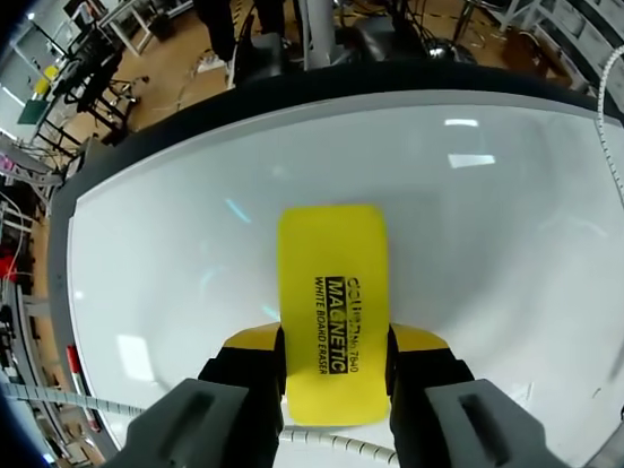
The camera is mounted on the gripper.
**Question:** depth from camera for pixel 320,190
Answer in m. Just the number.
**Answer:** 0.139

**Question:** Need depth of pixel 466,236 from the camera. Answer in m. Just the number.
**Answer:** 0.119

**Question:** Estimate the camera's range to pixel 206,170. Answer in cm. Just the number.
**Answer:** 15.5

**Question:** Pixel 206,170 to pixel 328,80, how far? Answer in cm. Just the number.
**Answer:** 11.2

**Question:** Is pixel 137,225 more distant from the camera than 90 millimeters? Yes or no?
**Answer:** Yes.

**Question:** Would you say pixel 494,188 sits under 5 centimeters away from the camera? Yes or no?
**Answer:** No.

